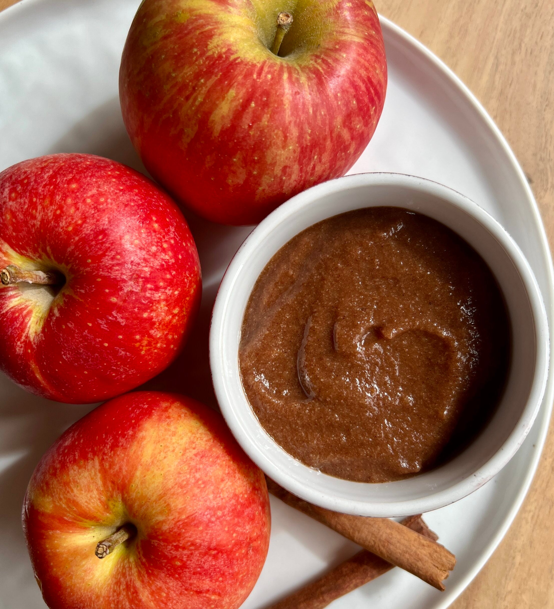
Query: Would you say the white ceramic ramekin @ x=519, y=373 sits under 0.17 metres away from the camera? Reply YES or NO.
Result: NO
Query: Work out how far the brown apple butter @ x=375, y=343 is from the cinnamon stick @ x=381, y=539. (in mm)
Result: 64 millimetres
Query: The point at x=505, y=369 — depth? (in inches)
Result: 8.6 inches
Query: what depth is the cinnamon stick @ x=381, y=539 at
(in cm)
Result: 23.9 centimetres
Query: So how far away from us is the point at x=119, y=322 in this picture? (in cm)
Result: 20.9 centimetres
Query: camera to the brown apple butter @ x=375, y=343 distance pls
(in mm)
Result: 216 millimetres
